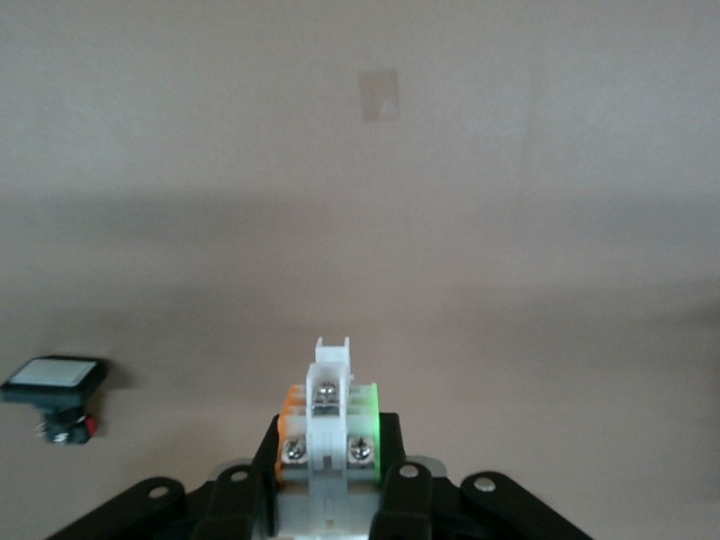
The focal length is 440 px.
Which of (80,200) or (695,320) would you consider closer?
(80,200)

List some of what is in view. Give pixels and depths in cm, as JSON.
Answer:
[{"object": "black-bodied button", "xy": [54, 381], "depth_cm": 27.8}]

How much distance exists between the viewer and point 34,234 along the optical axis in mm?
280

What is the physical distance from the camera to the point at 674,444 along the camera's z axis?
0.334 meters

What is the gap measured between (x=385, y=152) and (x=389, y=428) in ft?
0.592

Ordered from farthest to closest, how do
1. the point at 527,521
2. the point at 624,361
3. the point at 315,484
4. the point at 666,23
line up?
the point at 624,361
the point at 666,23
the point at 315,484
the point at 527,521

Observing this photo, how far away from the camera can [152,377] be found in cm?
30.8

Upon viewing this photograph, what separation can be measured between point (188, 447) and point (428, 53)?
0.318 meters

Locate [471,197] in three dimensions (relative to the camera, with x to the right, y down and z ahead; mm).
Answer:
(70, -50, 282)

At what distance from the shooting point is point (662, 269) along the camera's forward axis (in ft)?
0.976

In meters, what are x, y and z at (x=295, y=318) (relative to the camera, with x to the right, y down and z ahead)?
(-0.047, 0.030, 0.300)

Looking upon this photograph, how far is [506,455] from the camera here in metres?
0.332

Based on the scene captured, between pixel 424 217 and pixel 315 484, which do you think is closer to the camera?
pixel 315 484

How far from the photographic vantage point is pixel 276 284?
11.55 inches

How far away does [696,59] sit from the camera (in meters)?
0.264

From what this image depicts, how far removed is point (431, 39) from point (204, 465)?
334mm

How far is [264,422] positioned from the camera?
1.051ft

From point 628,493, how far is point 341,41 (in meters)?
0.394
